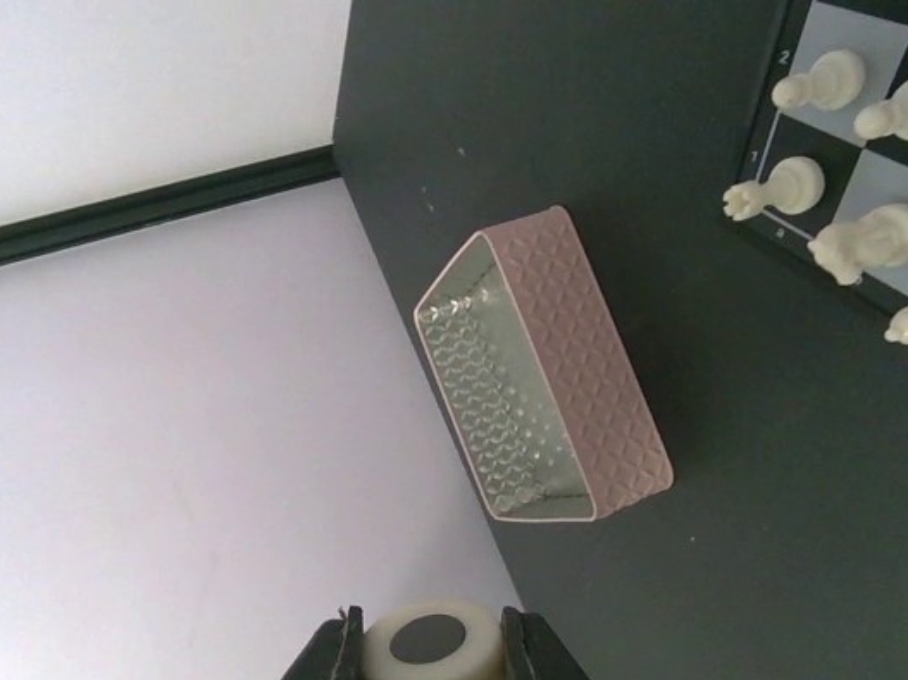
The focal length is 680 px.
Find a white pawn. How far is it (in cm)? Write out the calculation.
Position in the image: (834, 81)
Edges: (785, 110), (862, 64)
Size in the image = √((862 − 785)² + (110 − 64)²) = 90 px
True size ≈ 2.4 cm
Depth = focal length × true size / size in the image = 680 × 2.4 / 90 = 18.1 cm
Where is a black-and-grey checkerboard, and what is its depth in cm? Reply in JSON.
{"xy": [907, 38], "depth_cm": 17.5}
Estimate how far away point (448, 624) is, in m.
0.091
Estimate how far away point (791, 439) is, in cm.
27.9
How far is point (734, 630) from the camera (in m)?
0.362
